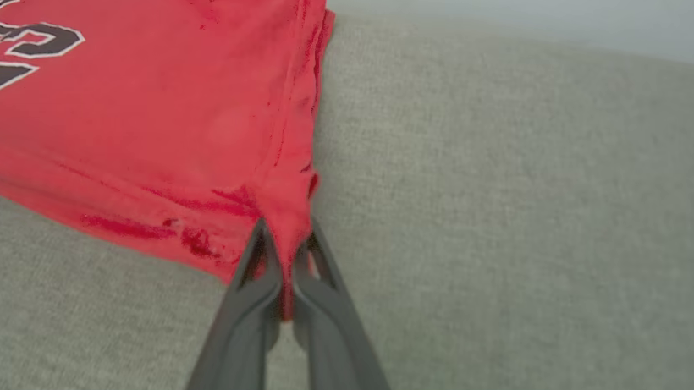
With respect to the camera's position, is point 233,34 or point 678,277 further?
point 233,34

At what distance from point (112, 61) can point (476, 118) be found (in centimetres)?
19.4

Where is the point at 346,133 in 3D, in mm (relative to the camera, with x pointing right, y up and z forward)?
(-1, 31, 210)

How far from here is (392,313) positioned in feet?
0.532

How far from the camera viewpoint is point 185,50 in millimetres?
221

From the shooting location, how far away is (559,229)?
0.191 metres

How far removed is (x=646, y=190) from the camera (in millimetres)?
209

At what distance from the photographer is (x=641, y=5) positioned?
0.398 metres

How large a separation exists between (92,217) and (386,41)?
0.633 ft

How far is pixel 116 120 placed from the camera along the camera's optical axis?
18.1 cm

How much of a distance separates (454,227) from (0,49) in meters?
0.263

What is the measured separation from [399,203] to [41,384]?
15.8 cm

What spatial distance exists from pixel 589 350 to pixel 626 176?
9.2 cm

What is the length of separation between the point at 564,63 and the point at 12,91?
30.4 centimetres

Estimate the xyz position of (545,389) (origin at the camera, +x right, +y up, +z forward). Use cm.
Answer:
(6.9, -6.8, 15.5)

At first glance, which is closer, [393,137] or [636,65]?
[393,137]

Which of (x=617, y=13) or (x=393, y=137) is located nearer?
(x=393, y=137)

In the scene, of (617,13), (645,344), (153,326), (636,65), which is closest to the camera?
(153,326)

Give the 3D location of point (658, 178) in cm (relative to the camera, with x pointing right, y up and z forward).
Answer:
(14.4, 0.7, 21.4)

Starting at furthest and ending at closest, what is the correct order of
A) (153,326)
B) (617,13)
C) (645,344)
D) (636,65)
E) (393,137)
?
(617,13)
(636,65)
(393,137)
(645,344)
(153,326)

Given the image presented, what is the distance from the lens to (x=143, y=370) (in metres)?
0.139

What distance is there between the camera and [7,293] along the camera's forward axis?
0.480 feet

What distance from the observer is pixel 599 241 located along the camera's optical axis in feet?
0.624
